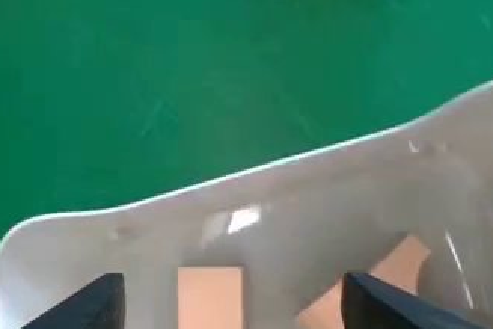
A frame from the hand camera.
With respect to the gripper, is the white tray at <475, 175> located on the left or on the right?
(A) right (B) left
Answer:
A
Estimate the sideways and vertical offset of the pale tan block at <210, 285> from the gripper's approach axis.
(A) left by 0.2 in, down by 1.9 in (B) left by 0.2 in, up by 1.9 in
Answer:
A
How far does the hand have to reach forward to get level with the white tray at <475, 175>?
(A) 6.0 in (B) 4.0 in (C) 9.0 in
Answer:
B
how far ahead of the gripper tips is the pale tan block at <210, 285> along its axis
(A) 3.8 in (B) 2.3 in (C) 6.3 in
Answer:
A
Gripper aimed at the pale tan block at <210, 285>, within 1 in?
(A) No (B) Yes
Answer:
A
